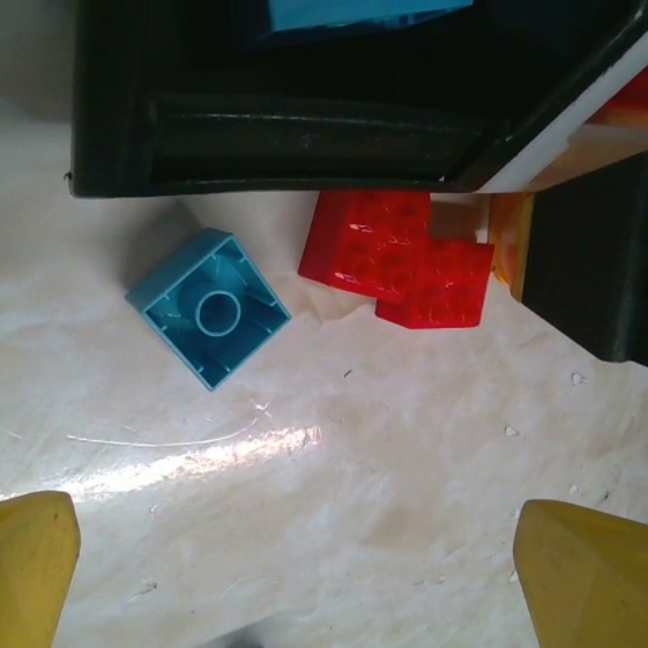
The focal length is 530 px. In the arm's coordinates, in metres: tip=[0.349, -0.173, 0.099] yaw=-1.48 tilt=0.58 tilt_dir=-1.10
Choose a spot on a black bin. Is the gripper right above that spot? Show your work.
Black bin: at (276, 128)
Spot straight below the gripper: (155, 381)
Error right in the picture ≈ 0.019 m
Error up in the picture ≈ 0.071 m
Picture right, in the arm's axes = (cos(yaw), sin(yaw)) = (cos(-1.48), sin(-1.48)) = (0.091, -0.996)
Picture up, in the arm's axes = (-sin(yaw), cos(yaw)) = (0.996, 0.091)
Move = error right · picture right + error up · picture up = 0.019 · (0.091, -0.996) + 0.071 · (0.996, 0.091) = (0.072, -0.012) m
Goal = tip + move = (0.349, -0.173) + (0.072, -0.012) = (0.421, -0.185) m
Length of the move = √(0.072² + (-0.012)²) = 0.073 m
Lined up (within 0.02 m)? 0.073 ≥ 0.02, so no
